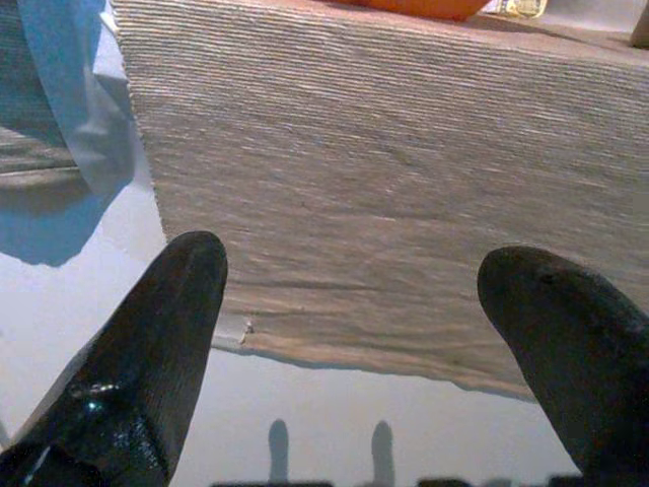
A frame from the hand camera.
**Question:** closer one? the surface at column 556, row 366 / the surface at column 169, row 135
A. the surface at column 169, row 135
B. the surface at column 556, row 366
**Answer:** B

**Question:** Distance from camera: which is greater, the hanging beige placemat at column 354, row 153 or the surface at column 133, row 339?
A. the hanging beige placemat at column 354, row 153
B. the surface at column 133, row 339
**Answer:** A

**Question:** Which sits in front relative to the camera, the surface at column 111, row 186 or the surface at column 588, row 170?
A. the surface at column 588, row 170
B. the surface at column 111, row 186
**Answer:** A

